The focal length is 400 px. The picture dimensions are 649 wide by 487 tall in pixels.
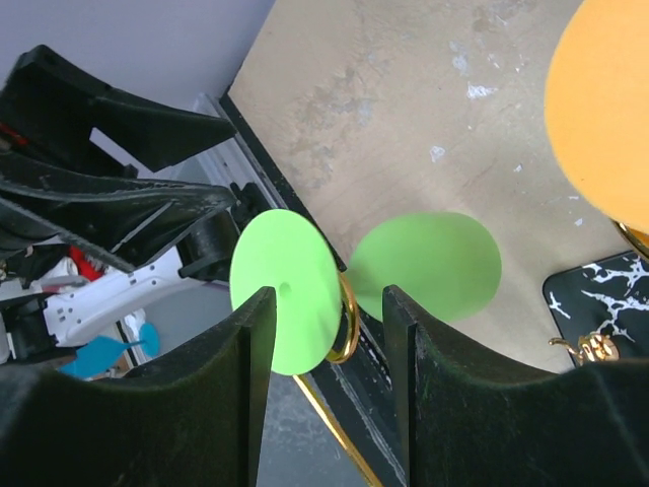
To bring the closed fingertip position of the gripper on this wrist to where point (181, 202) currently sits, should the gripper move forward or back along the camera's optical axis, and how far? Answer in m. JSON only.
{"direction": "forward", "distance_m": 0.078}

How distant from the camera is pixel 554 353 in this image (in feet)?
1.200

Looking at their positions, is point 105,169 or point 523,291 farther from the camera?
point 523,291

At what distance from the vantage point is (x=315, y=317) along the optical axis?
0.547 feet

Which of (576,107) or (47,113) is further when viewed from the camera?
(47,113)

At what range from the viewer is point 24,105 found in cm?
22.2

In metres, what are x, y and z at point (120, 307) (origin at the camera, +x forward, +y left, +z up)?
(0.485, 0.259, -0.072)

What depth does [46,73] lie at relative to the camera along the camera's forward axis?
227mm

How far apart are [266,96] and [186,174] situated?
0.244m

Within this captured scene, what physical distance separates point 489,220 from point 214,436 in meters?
0.374

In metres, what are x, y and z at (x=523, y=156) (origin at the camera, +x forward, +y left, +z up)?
(0.368, -0.179, 0.086)

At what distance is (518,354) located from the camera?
386 millimetres

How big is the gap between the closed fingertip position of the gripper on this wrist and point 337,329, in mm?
17

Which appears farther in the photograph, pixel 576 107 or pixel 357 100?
pixel 357 100

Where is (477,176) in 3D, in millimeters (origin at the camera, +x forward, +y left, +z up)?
(397, -146, 73)

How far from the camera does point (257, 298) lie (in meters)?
0.127

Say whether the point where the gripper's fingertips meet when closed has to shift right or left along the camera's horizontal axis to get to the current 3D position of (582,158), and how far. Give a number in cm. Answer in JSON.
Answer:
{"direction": "right", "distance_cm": 6.5}

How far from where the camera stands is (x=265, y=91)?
584 mm

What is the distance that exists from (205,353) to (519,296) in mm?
363

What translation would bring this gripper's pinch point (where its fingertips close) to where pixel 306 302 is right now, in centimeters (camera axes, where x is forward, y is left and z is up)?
(2.2, 0.9, -0.7)

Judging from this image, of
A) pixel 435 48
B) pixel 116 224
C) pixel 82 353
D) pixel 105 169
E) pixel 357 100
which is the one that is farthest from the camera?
pixel 82 353

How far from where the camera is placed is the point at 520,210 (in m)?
0.374

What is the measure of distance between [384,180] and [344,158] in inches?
2.64

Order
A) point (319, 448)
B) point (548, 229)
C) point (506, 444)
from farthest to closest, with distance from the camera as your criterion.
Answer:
1. point (319, 448)
2. point (548, 229)
3. point (506, 444)

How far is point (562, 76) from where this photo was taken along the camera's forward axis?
4.05 inches

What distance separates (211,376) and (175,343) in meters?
0.804

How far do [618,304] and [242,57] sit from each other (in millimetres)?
604
